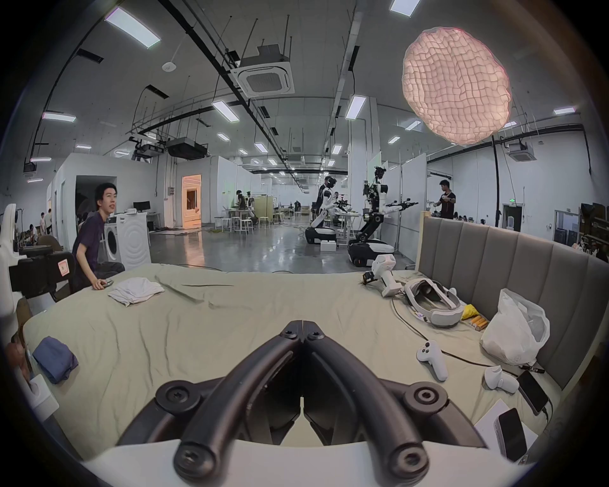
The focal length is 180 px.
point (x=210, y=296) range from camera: 68 centimeters
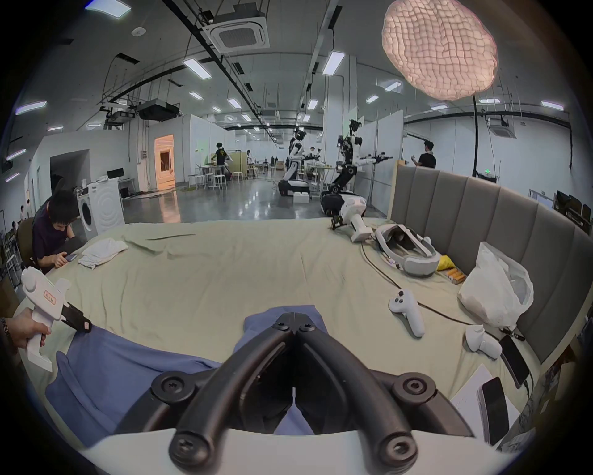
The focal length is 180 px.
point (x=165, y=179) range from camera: 557 centimeters
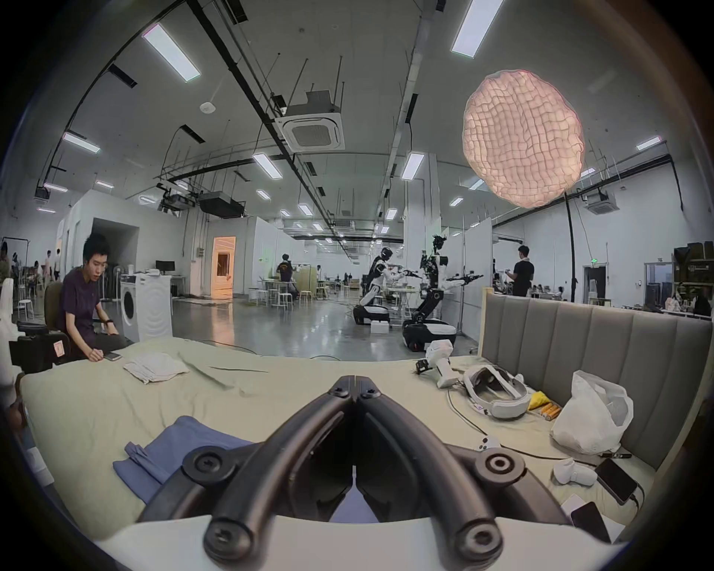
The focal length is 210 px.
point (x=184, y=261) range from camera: 570 centimeters
